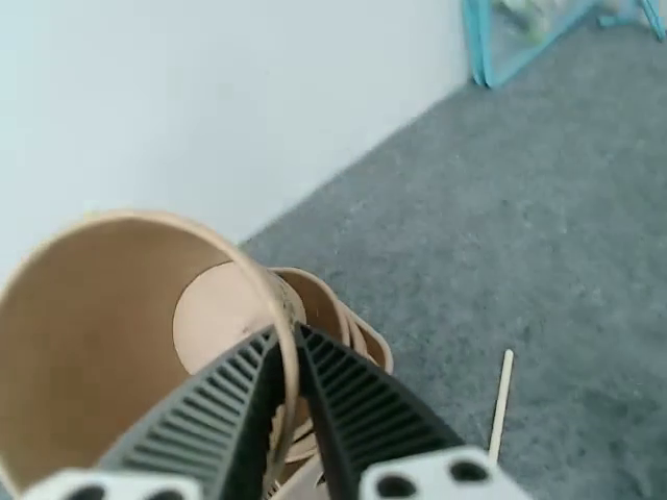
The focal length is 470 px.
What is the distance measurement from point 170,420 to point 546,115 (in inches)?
15.06

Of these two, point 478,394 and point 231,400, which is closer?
point 231,400

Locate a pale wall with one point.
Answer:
(208, 95)

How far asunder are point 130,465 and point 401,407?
49 mm

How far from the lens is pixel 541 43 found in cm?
40.8

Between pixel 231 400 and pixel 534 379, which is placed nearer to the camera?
pixel 231 400

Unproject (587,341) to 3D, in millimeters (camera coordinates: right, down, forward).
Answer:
(168, 60, 306)

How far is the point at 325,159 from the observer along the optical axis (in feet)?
1.341

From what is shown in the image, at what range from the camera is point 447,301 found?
1.065 feet

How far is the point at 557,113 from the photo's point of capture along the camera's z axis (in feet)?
1.246

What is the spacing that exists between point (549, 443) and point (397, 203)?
18.6 centimetres

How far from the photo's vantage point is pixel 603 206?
0.344m

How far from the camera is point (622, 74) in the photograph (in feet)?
1.272

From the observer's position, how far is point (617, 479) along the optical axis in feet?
0.893

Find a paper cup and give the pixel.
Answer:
(95, 345)

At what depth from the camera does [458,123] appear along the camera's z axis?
386 millimetres

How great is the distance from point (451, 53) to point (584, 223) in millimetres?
201

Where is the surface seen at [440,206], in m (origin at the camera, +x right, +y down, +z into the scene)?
(0.087, -0.031, 0.355)

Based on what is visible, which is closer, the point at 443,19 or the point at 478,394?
the point at 478,394
